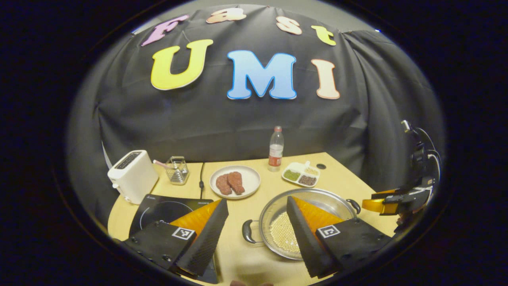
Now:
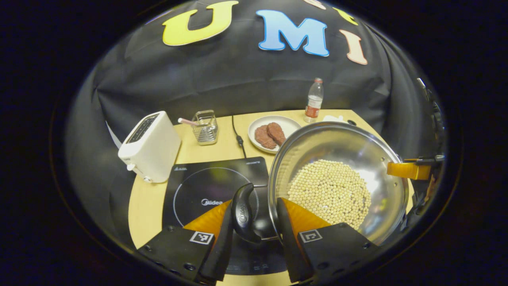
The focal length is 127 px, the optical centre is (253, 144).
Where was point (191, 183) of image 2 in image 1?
[156, 210]
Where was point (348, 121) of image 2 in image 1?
[317, 166]
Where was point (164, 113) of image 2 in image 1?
[145, 152]
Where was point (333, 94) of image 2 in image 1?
[301, 139]
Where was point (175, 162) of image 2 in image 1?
[150, 192]
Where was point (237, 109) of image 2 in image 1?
[208, 157]
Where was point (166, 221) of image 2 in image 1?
[133, 230]
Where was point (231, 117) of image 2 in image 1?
[202, 164]
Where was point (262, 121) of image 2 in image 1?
[225, 170]
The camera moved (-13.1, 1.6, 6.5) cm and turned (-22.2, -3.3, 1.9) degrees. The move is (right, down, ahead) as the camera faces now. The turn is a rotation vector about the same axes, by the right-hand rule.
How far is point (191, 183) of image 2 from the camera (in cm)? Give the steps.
Match in image 1: (156, 210)
Lens distortion: too large to triangulate
Depth ≈ 28.1 cm
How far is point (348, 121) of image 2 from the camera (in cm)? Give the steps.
Match in image 1: (317, 166)
Lens distortion: too large to triangulate
Depth ≈ 51.3 cm
